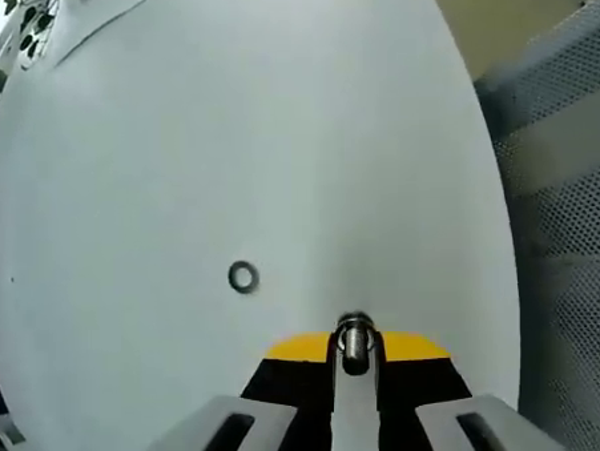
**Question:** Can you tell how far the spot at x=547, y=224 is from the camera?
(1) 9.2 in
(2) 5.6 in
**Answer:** 2

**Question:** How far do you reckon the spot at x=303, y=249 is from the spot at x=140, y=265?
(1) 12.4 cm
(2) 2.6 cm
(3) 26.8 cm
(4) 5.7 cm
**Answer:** 1

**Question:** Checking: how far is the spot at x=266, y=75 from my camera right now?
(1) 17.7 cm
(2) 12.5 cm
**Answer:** 1

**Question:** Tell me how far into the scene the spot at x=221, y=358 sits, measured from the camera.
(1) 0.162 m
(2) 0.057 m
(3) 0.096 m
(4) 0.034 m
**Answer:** 1

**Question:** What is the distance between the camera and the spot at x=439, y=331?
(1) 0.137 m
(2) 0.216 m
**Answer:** 1

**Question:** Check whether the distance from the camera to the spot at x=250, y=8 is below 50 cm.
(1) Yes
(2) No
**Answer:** 1

